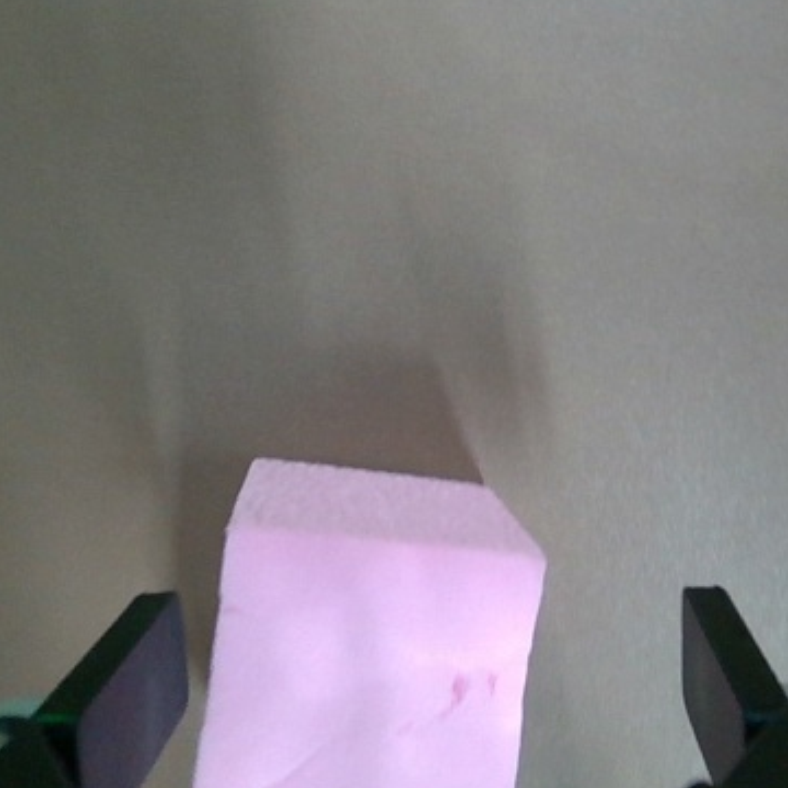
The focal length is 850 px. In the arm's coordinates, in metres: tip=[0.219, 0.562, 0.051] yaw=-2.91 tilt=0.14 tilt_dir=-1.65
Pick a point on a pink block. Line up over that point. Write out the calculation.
Pink block: pixel (381, 594)
Spot straight below the gripper: (435, 600)
Offset right in the picture ≈ -0.010 m
Offset up in the picture ≈ 0.003 m
Picture right, in the arm's axes = (cos(yaw), sin(yaw)) = (cos(-2.91), sin(-2.91)) = (-0.973, -0.230)
Picture up, in the arm's axes = (-sin(yaw), cos(yaw)) = (0.230, -0.973)
Move = offset right × picture right + offset up × picture up = -0.010 × (-0.973, -0.230) + 0.003 × (0.230, -0.973) = (0.010, -0.001) m
New position = tip + move = (0.219, 0.562) + (0.010, -0.001) = (0.229, 0.561) m
Distance to move = √(0.010² + (-0.001)²) = 0.010 m
Lined up already (within 0.02 m)? 0.010 < 0.02, so yes
